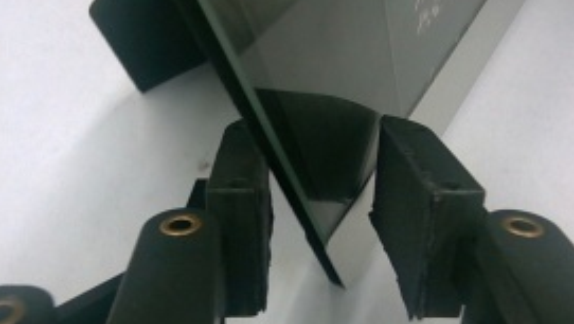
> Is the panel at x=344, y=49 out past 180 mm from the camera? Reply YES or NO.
NO.
